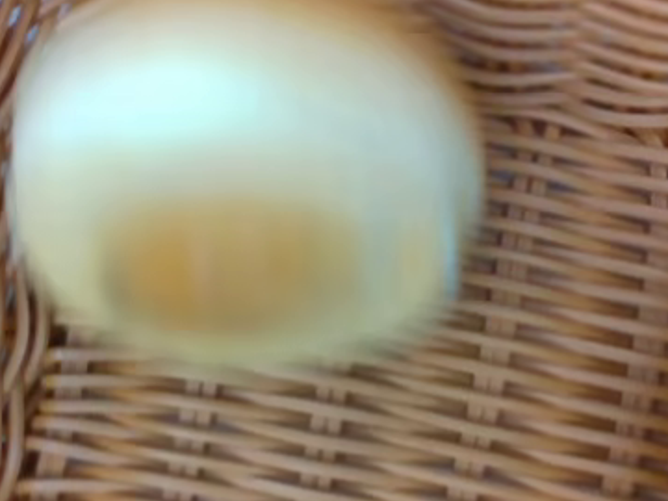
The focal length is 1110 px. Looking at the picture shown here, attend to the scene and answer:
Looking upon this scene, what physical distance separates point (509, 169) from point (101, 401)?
91 millimetres

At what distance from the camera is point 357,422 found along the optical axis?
0.215 m

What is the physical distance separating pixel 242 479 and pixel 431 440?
1.47 inches

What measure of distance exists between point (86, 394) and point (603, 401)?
3.95 inches

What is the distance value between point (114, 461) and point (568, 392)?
89 mm

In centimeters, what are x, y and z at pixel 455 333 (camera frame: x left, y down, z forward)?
(-2.3, 1.6, 21.7)

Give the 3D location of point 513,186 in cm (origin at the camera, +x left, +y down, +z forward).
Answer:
(-3.4, -1.2, 21.9)

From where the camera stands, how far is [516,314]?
218 mm

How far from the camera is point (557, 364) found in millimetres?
217

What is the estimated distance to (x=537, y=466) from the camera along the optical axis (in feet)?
0.703

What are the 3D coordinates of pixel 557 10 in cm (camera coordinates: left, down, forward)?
(-3.7, -4.0, 19.4)

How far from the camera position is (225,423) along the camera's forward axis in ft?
0.711

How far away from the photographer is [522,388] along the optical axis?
0.216m

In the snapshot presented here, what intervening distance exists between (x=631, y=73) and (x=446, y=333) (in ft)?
0.189

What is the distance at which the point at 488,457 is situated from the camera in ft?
0.702

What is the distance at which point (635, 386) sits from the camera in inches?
8.51

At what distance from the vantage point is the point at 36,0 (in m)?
0.195

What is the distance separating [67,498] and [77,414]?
0.65 inches
